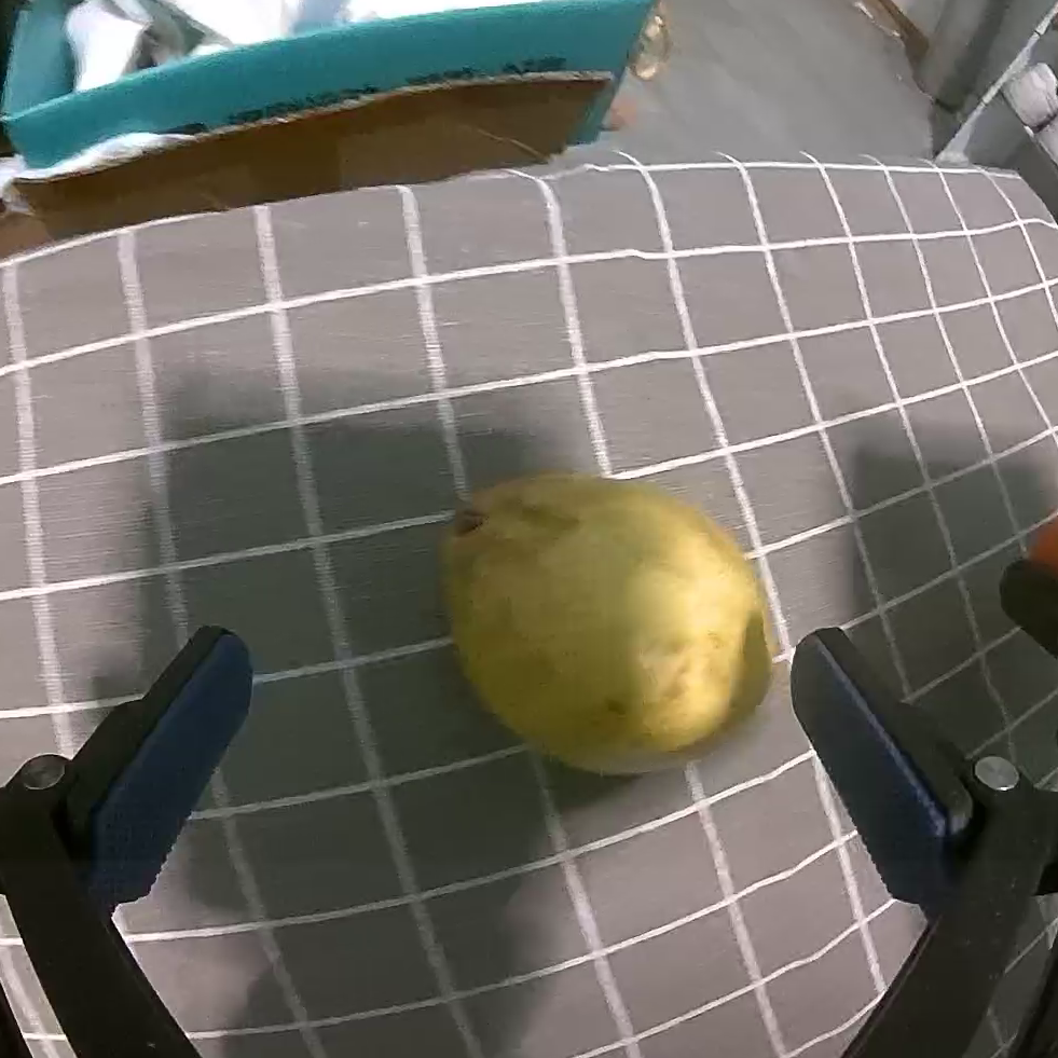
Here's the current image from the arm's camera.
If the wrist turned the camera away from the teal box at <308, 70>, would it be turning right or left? right
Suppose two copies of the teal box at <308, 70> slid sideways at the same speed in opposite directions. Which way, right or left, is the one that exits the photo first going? left
